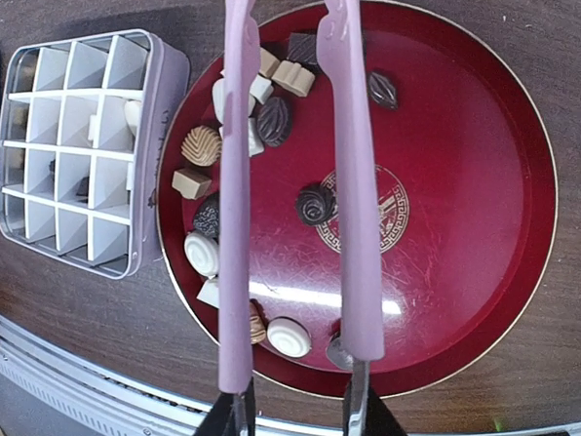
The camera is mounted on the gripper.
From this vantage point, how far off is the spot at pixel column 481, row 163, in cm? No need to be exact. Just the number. 22
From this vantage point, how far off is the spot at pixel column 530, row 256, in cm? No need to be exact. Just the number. 21
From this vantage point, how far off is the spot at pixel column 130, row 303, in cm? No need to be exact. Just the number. 29
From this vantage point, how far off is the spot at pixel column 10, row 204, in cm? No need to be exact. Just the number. 25
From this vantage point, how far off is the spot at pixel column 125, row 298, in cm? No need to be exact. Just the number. 29
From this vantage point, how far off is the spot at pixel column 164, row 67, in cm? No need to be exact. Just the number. 20
